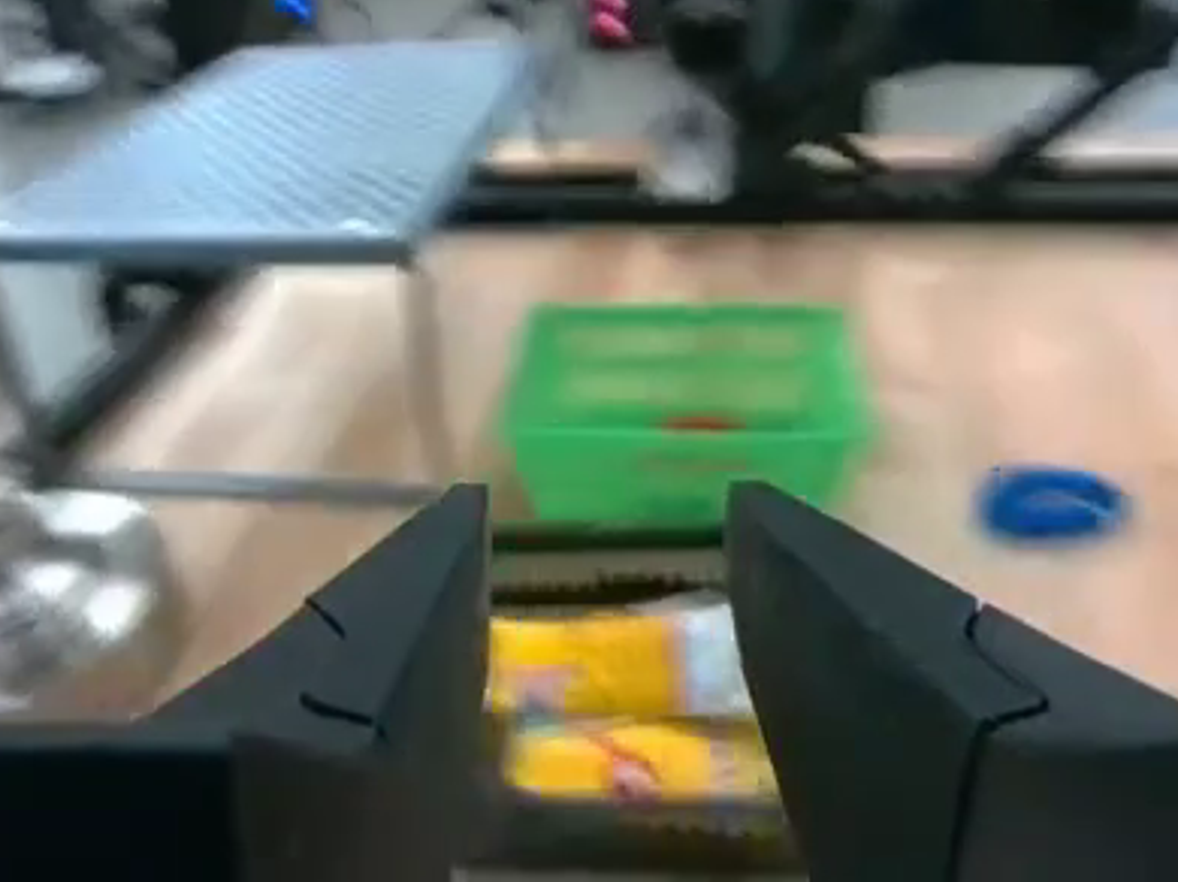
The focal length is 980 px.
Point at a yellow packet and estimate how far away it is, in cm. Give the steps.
Position in the image: (626, 762)
Opposite edges: (640, 723), (640, 801)
Apparent size = 801 - 723 = 78 px
Physical size ~ 2.2 cm
Distance = focal length * physical size / apparent size = 980 * 2.2 / 78 = 27.6 cm
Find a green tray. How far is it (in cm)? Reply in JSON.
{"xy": [675, 400], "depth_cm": 49.7}
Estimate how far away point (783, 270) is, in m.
0.635
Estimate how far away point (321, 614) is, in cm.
7.2
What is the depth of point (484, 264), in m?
0.679
